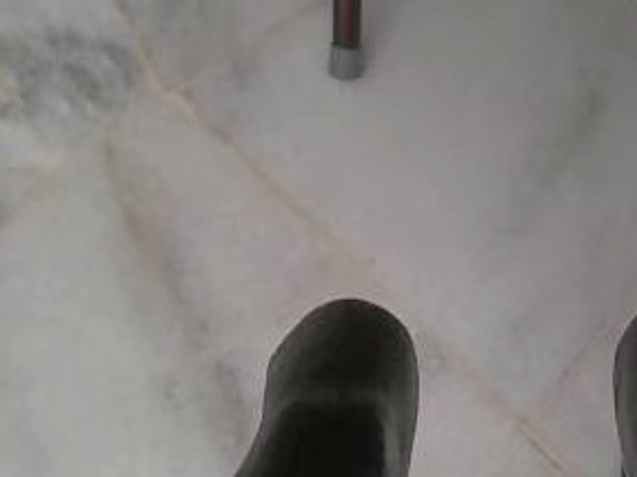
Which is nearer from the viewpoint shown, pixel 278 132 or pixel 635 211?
pixel 635 211

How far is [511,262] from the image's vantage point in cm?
63.4

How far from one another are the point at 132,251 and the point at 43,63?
0.558 feet

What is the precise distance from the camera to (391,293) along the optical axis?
65.8 centimetres

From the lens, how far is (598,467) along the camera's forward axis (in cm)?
59.8

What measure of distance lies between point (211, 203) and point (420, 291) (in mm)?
173

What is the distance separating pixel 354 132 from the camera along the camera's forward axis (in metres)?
0.68

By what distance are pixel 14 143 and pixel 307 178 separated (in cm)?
24.2

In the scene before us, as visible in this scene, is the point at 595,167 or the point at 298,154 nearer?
the point at 595,167

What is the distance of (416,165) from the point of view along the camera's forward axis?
0.67 m

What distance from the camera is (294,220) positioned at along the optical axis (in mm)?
688

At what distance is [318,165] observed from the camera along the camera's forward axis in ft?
2.26

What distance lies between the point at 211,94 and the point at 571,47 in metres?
0.27

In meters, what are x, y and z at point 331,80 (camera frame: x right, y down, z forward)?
(0.012, -0.115, 0.694)

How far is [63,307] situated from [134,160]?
0.406ft

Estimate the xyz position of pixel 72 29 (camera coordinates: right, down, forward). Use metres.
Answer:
(-0.188, -0.161, 0.769)

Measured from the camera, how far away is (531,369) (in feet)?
2.04

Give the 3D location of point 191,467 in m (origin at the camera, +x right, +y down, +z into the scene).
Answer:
(-0.091, 0.168, 0.688)

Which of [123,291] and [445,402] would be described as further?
[123,291]

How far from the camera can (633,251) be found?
611 millimetres

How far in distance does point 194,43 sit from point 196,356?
0.777 feet
